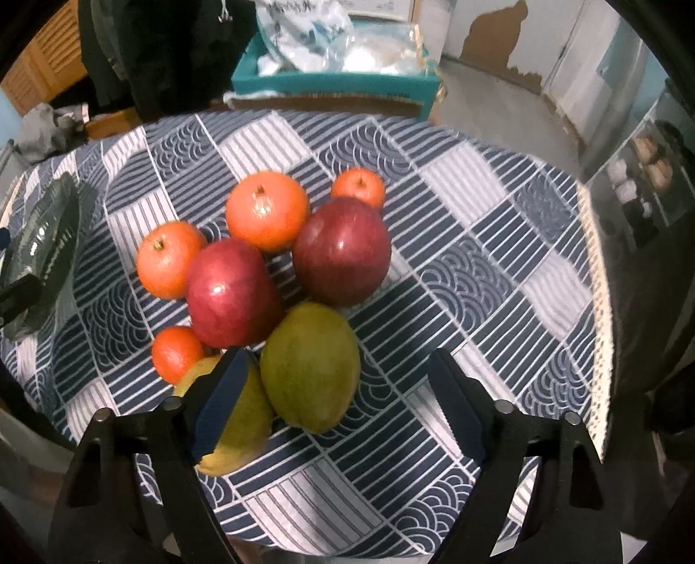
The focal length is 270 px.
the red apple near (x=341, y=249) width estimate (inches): 2.5
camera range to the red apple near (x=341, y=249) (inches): 6.4
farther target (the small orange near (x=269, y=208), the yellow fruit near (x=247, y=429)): small orange
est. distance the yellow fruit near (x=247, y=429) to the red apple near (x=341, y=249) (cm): 12.0
